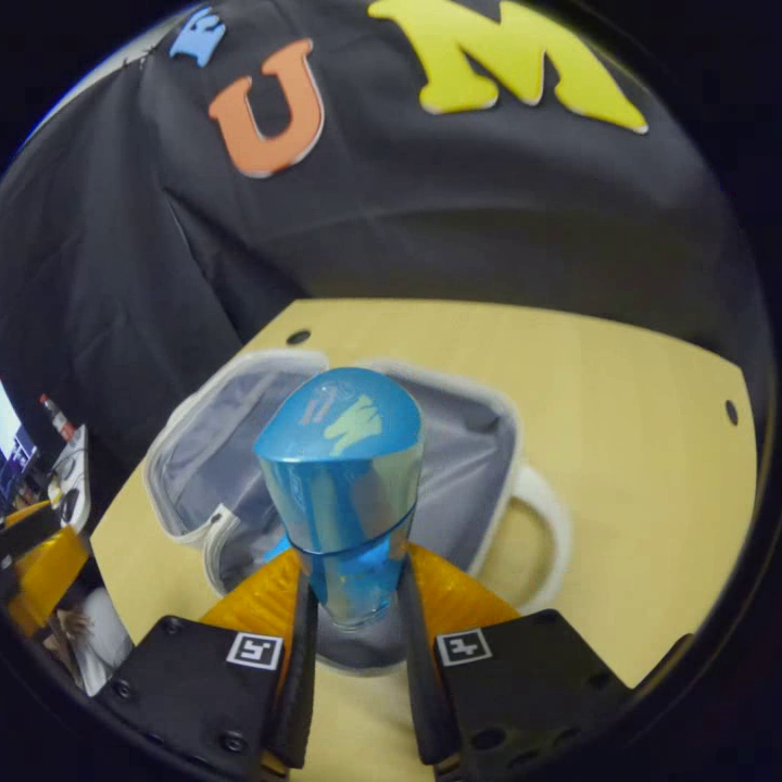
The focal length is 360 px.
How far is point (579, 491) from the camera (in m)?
0.284
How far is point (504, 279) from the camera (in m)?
0.512
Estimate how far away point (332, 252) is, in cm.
55.2
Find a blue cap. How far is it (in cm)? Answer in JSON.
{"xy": [338, 446], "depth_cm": 7.2}
